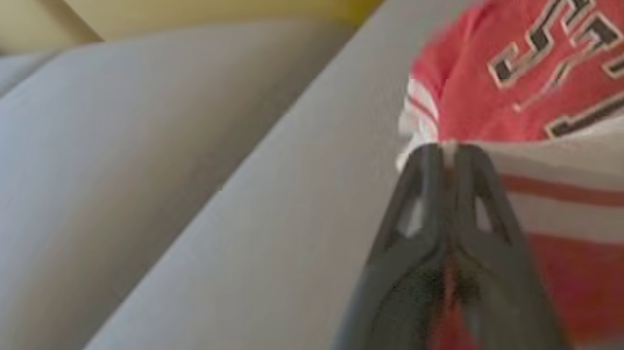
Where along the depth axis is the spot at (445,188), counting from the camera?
9.2 centimetres.
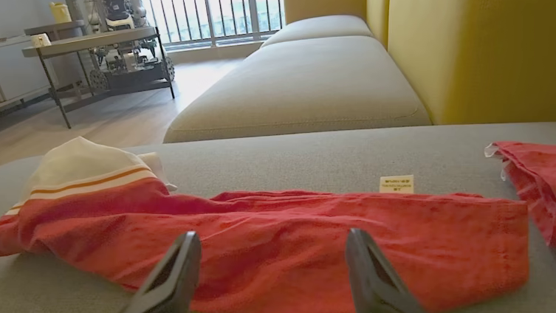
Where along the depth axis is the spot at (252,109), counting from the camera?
77.7 centimetres.
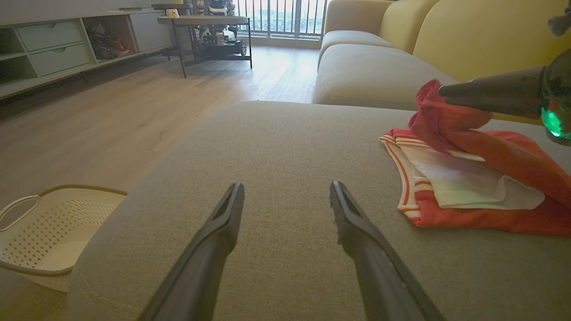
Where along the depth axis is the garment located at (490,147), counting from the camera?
22.6 centimetres.
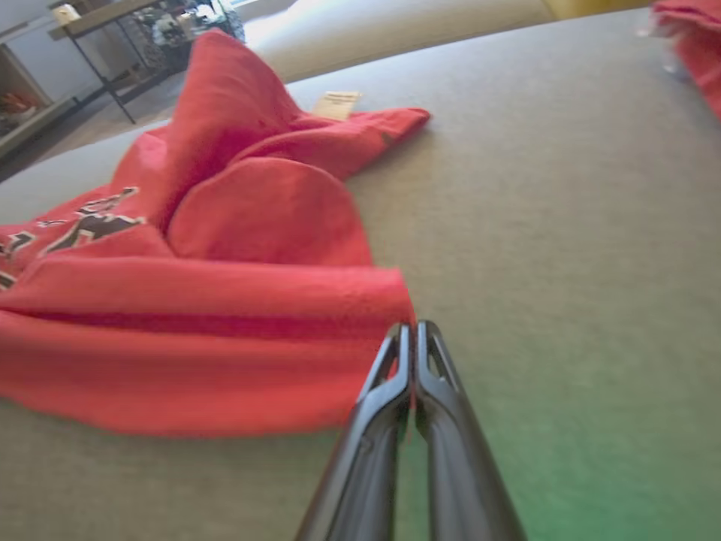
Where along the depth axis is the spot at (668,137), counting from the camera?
15.7 centimetres.
